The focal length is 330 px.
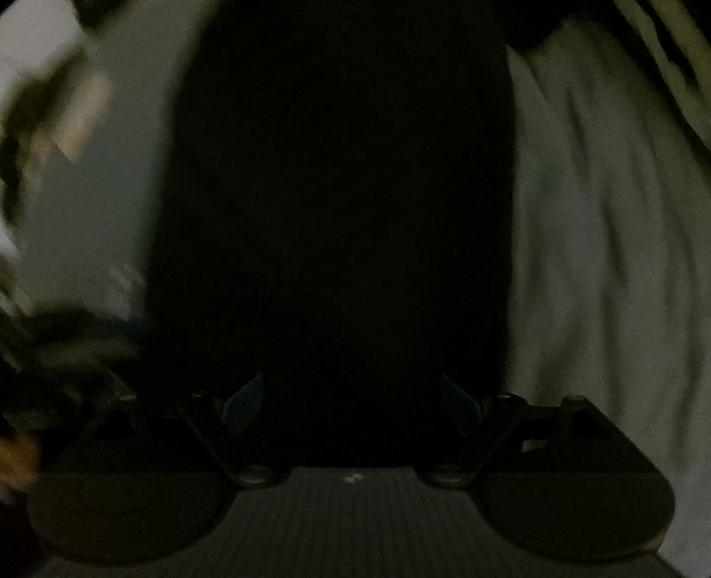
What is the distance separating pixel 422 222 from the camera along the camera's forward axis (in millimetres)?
172

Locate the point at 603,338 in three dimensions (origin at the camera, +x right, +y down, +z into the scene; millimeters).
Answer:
(147, 23, 154)

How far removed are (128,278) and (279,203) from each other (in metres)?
0.161

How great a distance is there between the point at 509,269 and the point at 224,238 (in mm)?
176

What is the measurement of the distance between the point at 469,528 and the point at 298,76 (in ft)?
0.859

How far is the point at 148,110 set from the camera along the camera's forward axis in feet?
0.845

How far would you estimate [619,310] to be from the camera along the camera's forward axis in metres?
0.152

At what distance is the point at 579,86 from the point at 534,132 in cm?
6.0

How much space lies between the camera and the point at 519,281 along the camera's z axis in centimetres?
17.4

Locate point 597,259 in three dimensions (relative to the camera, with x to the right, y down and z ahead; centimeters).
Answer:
(14.5, -2.4, 15.9)

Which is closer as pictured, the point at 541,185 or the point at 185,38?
the point at 541,185

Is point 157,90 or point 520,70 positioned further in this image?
point 157,90

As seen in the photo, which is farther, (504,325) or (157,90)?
(157,90)

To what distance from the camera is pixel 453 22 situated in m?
0.167

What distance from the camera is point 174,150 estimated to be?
228mm

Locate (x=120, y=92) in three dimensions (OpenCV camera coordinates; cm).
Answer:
(-32.7, -28.9, 30.6)

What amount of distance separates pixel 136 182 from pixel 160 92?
0.371 feet

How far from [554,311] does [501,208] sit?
0.220ft

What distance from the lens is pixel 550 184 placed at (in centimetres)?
17.0

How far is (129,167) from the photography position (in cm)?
25.2

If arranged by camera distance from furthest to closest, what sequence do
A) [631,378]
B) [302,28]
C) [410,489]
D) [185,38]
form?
1. [185,38]
2. [302,28]
3. [631,378]
4. [410,489]

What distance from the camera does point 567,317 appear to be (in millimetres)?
163

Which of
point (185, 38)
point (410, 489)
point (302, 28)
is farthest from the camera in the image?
point (185, 38)
